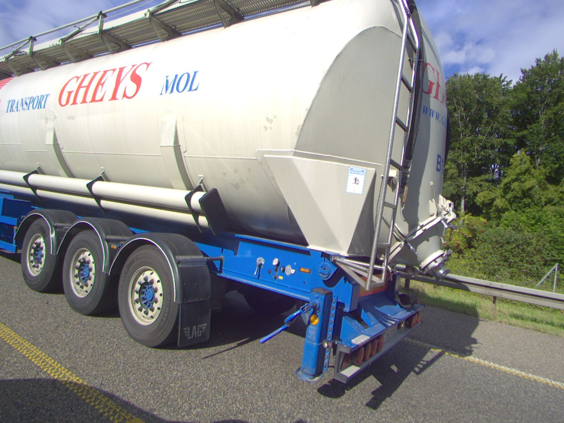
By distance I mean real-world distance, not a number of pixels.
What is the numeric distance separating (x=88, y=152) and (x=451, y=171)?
4.41m

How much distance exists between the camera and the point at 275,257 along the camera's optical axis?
351cm

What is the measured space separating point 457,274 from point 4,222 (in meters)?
6.68

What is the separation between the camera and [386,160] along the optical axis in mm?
2787

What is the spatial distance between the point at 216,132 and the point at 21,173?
4510 mm

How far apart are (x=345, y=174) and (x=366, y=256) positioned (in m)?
0.68

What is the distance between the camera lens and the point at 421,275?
10.7ft

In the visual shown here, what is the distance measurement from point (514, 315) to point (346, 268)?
769cm

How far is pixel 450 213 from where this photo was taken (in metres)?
3.00

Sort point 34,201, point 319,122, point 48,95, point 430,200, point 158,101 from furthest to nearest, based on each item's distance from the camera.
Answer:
1. point 34,201
2. point 48,95
3. point 158,101
4. point 430,200
5. point 319,122

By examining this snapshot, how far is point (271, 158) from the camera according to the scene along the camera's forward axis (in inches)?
118

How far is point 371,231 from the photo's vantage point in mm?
2807

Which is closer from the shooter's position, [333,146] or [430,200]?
[333,146]

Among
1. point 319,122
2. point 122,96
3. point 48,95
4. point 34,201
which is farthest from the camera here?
point 34,201

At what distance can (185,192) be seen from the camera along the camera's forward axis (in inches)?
160

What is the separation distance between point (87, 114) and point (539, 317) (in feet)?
34.2

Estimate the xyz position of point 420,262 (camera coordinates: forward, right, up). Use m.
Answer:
(3.14, 1.28, -0.45)

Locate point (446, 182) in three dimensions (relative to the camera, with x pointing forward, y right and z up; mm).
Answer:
(2982, 1444, 249)

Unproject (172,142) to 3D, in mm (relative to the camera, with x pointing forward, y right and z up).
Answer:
(3653, -1118, 679)

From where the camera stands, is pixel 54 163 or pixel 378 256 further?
pixel 54 163

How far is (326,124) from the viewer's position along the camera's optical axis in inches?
106

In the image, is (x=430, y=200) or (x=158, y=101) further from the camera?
(x=158, y=101)

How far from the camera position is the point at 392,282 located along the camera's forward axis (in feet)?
12.0
